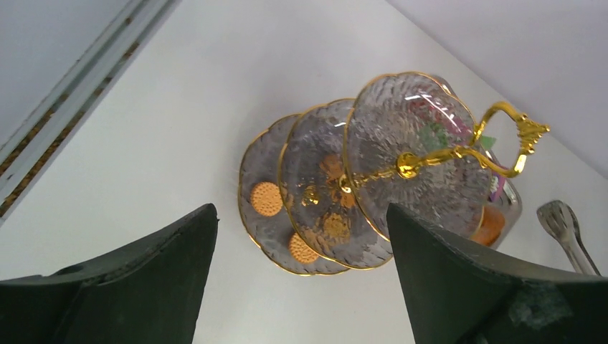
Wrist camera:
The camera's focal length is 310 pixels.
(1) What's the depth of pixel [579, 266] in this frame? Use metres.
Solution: 0.648 metres
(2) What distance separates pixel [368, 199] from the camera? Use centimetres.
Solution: 23.5 centimetres
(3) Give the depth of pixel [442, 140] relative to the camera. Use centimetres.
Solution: 27.4 centimetres
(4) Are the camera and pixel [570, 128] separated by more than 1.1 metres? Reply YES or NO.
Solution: NO
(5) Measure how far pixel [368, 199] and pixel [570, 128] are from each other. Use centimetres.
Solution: 78.5 centimetres
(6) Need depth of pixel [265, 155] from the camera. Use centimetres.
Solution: 45.2 centimetres
